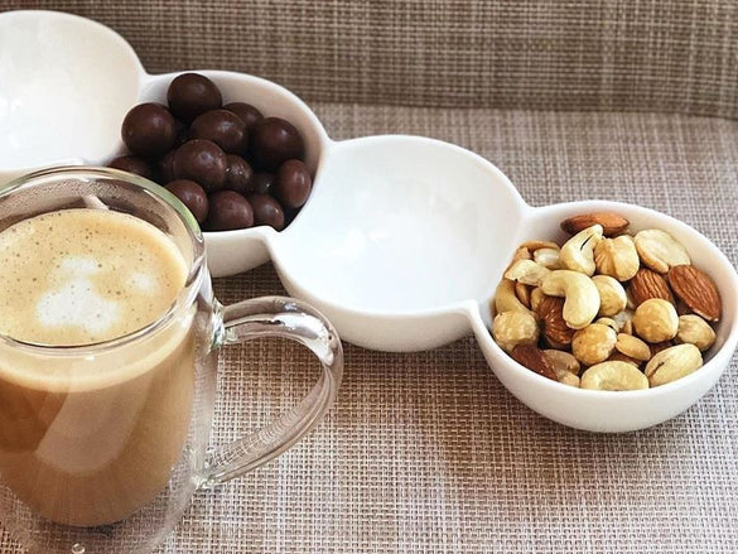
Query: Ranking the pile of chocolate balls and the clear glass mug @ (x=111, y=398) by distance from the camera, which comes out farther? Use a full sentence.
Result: Checking the pile of chocolate balls against the clear glass mug @ (x=111, y=398), the farther from the camera turns out to be the pile of chocolate balls.
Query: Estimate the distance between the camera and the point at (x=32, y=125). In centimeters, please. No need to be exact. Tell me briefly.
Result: The depth at the point at (x=32, y=125) is 72 centimeters.
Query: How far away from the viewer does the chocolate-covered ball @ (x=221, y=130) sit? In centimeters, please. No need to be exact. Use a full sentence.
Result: The image puts the chocolate-covered ball @ (x=221, y=130) at a depth of 67 centimeters.
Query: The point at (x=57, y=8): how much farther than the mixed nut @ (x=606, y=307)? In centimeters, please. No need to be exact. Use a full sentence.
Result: Depth-wise, the point at (x=57, y=8) exceeds the mixed nut @ (x=606, y=307) by 13 centimeters.
